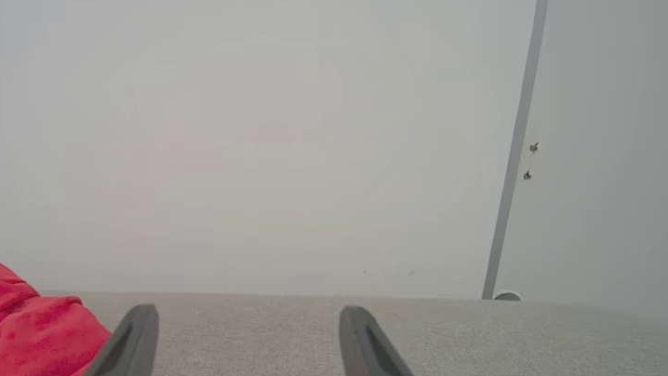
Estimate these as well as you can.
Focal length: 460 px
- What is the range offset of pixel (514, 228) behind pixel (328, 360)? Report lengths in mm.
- 318 mm
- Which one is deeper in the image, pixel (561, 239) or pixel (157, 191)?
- pixel (561, 239)
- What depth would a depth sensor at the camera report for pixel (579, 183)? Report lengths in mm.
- 669 mm
